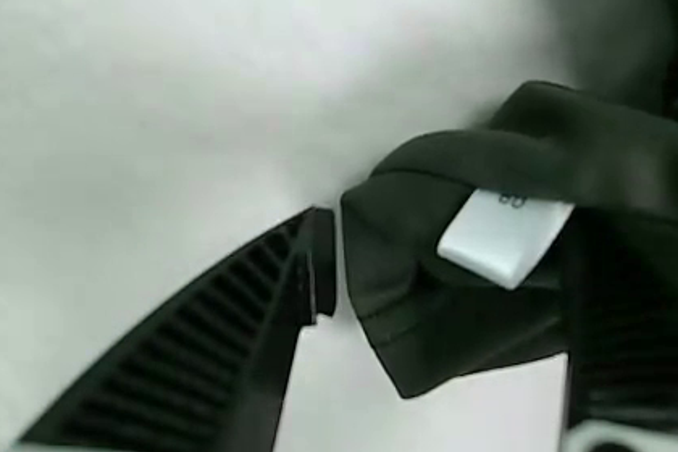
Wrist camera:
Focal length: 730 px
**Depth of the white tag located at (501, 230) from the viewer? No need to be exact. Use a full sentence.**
Seen from the camera, the white tag located at (501, 230) lies at a depth of 12 centimetres.

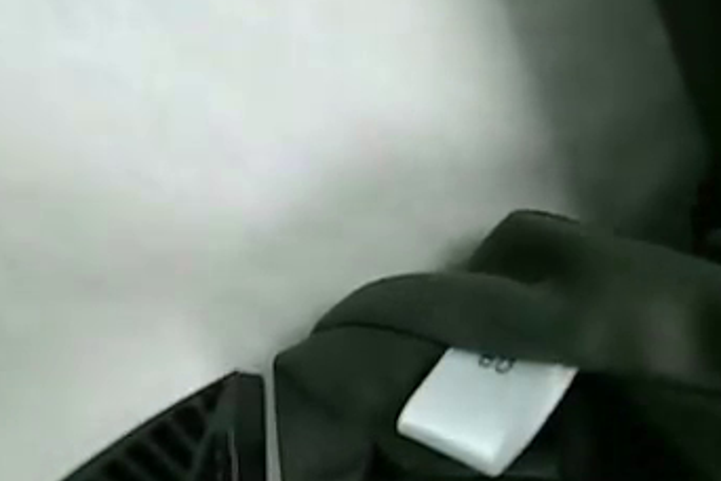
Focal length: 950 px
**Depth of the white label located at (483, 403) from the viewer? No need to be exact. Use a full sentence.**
Seen from the camera, the white label located at (483, 403) lies at a depth of 12 centimetres.

